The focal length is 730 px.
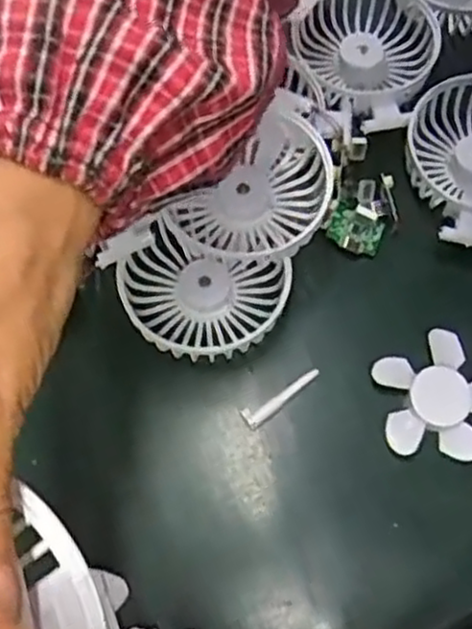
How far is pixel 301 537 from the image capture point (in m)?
0.371

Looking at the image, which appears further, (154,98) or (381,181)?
(381,181)

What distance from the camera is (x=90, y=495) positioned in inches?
14.58

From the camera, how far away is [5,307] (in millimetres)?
187

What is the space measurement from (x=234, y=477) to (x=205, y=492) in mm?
16

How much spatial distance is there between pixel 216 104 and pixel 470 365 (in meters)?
0.231

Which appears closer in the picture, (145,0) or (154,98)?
(154,98)

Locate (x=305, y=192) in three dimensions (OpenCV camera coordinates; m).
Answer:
(0.037, -0.066, 0.387)

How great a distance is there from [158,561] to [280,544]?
2.38 inches

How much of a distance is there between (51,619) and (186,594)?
151 millimetres

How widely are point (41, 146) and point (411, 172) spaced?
0.271 metres

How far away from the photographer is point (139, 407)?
385 millimetres

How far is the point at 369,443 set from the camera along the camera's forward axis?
1.254 ft

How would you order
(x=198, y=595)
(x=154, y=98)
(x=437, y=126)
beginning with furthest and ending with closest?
1. (x=437, y=126)
2. (x=198, y=595)
3. (x=154, y=98)

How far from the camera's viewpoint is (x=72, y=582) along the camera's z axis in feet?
0.726

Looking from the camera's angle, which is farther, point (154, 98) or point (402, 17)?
point (402, 17)

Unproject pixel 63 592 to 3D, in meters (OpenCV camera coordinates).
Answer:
(-0.050, 0.081, 0.220)

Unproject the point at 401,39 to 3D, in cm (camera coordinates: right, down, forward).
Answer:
(10.7, -17.7, 45.7)

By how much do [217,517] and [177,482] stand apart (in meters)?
0.026

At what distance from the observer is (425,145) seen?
43.0 centimetres

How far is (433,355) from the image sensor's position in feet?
1.270

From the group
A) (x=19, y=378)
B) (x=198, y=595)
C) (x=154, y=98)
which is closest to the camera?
(x=19, y=378)

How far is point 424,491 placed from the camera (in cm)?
37.3
